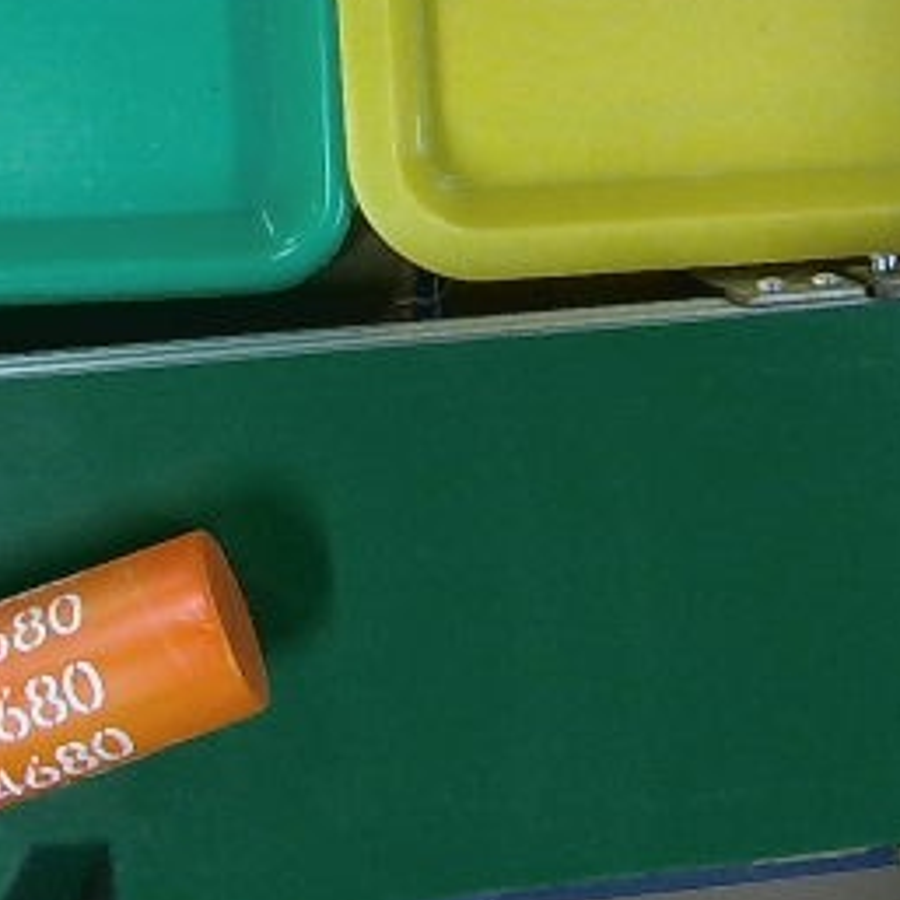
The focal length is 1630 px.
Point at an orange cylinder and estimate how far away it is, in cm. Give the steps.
Location: (127, 660)
Endpoints: (36, 591), (102, 772)
Apparent size = √((102 − 36)² + (772 − 591)²) = 193 px
Physical size ≈ 4.6 cm
Depth = focal length × physical size ÷ apparent size = 1630 × 4.6 ÷ 193 = 38.8 cm
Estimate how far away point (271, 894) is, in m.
0.421
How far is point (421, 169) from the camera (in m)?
0.449
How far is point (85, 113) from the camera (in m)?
0.455
